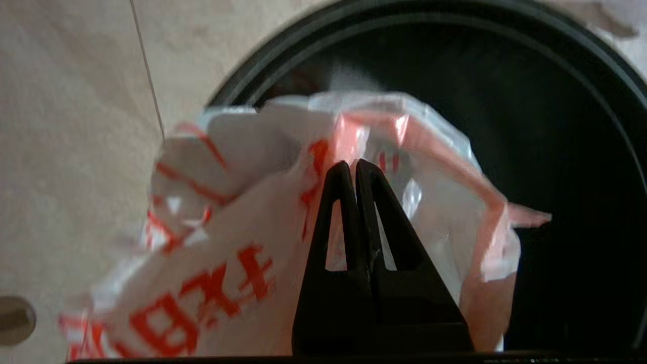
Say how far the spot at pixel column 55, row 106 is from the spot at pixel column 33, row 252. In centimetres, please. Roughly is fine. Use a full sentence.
distance from the spot at pixel column 55, row 106 to the spot at pixel column 33, row 252 is roughly 17 centimetres
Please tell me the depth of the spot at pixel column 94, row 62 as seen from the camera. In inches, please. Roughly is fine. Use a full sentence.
The spot at pixel column 94, row 62 lies at roughly 15 inches from the camera.
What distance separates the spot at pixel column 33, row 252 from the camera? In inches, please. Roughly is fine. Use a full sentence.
The distance between the lens and the spot at pixel column 33, row 252 is 15 inches.
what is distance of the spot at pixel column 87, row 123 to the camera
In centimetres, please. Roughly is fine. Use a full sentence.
From where the picture was taken, the spot at pixel column 87, row 123 is about 39 centimetres away.
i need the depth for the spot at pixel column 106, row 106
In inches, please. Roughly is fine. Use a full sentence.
The range from the camera to the spot at pixel column 106, row 106 is 15 inches.
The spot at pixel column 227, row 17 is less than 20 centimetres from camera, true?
no
